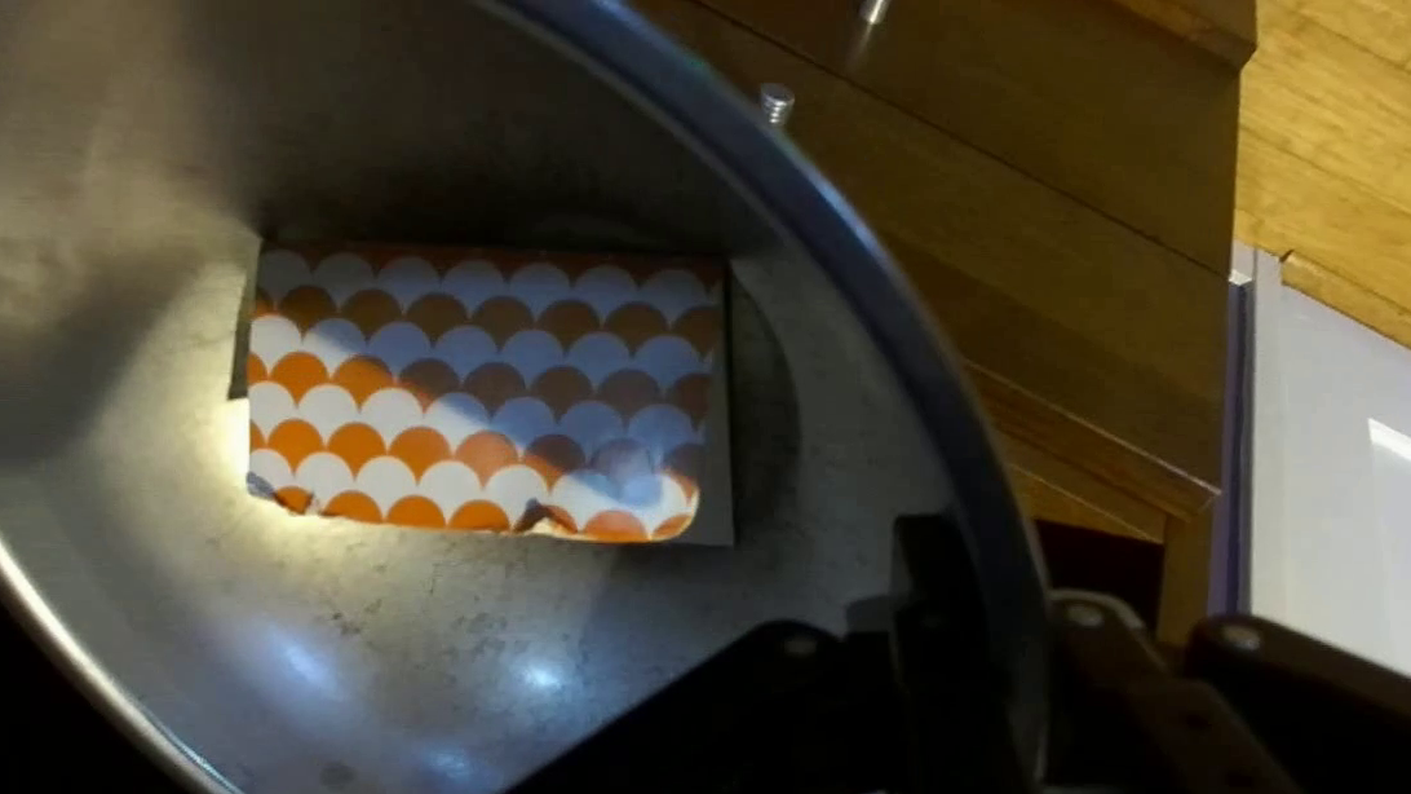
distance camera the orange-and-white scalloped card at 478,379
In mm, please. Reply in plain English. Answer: In this image, the depth of the orange-and-white scalloped card at 478,379 is roughly 167 mm.
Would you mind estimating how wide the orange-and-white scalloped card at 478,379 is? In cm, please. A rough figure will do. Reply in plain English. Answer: The orange-and-white scalloped card at 478,379 has a width of 5 cm.
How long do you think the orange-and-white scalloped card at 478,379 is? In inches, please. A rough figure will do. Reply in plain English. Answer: The longest visible dimension of the orange-and-white scalloped card at 478,379 is 3 in.
